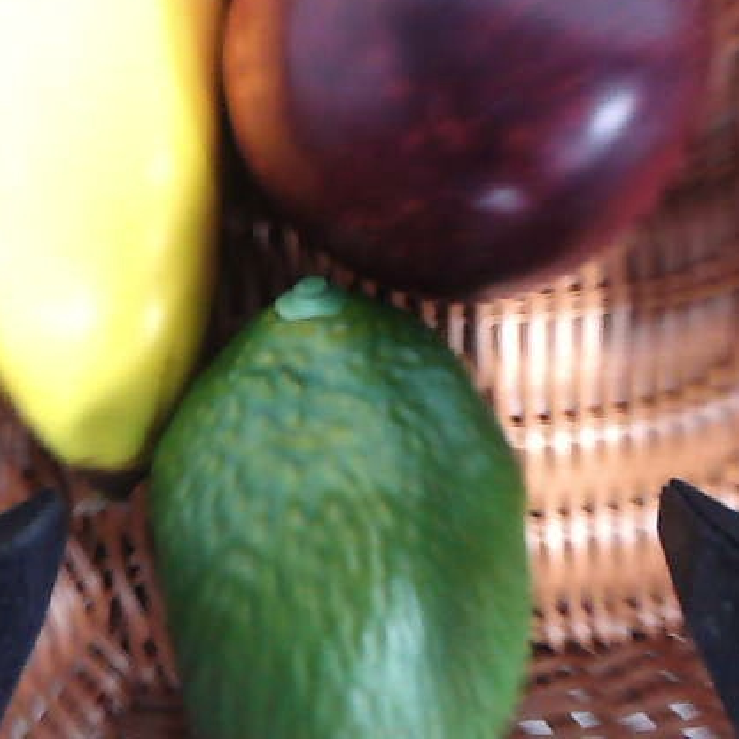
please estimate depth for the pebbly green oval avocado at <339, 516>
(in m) 0.104 metres
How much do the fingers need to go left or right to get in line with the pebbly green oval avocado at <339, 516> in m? 0.004 metres to the left
